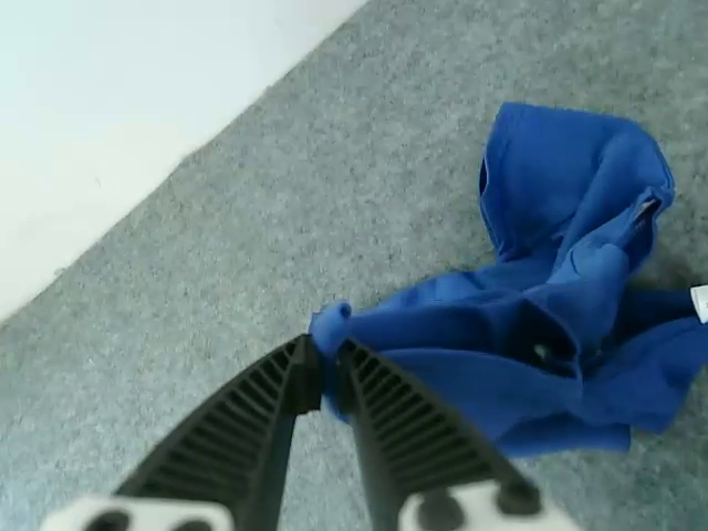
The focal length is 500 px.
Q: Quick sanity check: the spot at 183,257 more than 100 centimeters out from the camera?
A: No
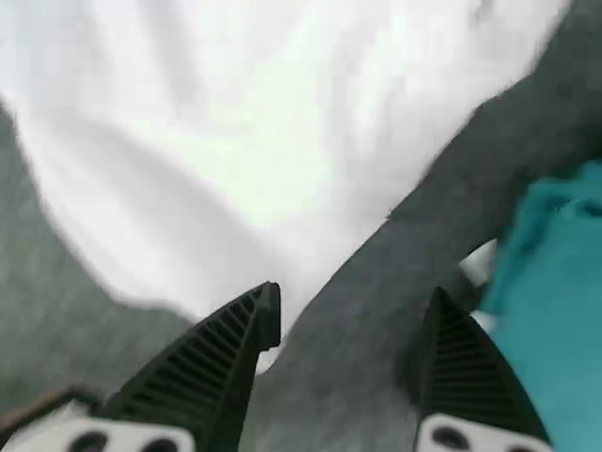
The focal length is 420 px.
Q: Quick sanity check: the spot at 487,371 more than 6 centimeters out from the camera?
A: Yes
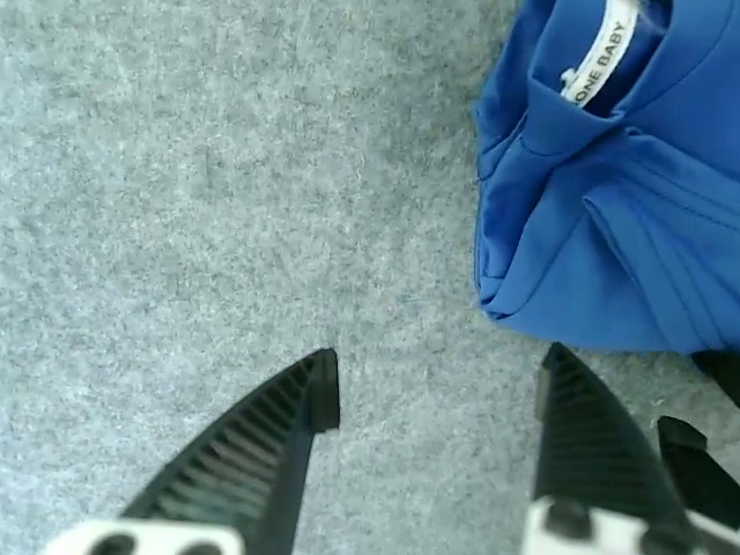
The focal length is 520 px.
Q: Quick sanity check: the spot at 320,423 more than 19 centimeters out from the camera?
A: No
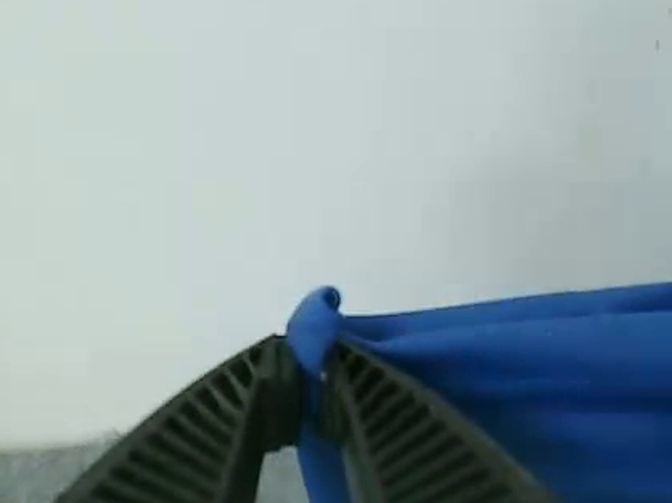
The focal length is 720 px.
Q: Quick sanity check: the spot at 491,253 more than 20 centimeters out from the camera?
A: Yes
